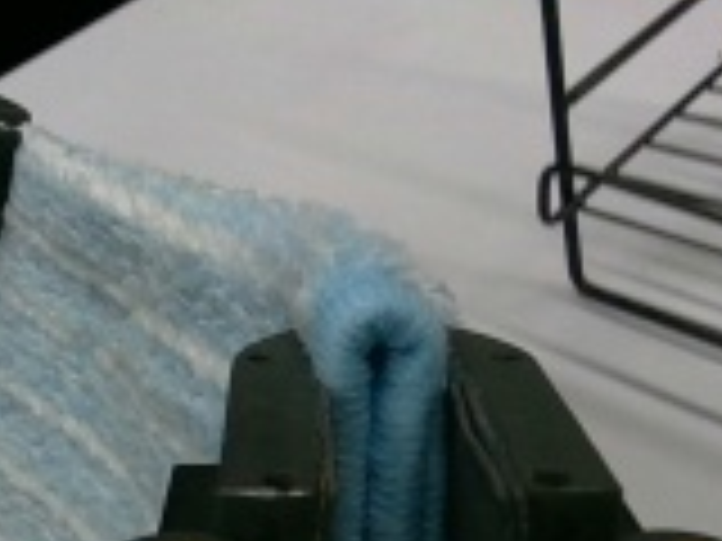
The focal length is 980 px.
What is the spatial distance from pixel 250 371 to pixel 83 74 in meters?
0.461

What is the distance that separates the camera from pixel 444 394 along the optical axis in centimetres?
9.6

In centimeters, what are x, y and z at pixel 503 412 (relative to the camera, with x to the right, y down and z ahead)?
(1.2, 1.3, 8.7)

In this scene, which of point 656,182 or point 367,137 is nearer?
point 656,182

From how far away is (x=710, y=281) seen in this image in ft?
0.984

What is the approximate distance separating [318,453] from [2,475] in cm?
10.7

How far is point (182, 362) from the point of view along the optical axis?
5.74 inches

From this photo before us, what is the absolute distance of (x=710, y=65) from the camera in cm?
39.6

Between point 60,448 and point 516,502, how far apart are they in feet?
0.355

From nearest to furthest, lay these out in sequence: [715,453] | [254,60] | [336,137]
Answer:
[715,453] < [336,137] < [254,60]

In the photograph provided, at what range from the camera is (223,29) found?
20.69 inches

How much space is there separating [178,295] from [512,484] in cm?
8.1

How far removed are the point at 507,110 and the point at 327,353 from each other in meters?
0.320

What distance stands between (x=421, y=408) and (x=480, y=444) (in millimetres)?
11

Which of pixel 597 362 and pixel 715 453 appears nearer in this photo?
pixel 715 453

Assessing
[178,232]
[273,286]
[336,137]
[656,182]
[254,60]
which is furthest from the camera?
[254,60]

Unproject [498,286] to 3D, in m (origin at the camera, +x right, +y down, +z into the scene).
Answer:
(0.043, 0.006, 0.318)

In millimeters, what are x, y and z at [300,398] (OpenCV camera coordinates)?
(-6, 12, 89)

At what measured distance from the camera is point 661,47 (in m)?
0.413

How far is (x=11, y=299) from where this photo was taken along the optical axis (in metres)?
0.169

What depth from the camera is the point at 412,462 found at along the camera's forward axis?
3.68 inches

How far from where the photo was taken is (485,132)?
15.41 inches

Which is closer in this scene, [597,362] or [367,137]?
[597,362]
